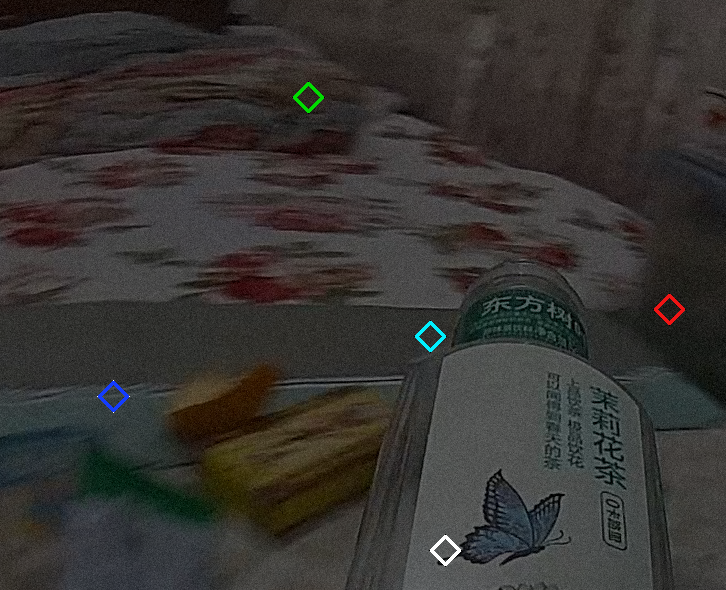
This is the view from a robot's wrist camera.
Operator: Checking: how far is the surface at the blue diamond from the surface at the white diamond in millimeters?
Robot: 339 mm
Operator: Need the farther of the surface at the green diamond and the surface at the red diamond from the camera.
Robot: the surface at the green diamond
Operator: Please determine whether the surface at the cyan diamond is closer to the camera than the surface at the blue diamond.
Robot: no
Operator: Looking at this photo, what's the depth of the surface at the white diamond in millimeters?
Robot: 105 mm
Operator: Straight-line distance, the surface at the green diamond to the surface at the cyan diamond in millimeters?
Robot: 1211 mm
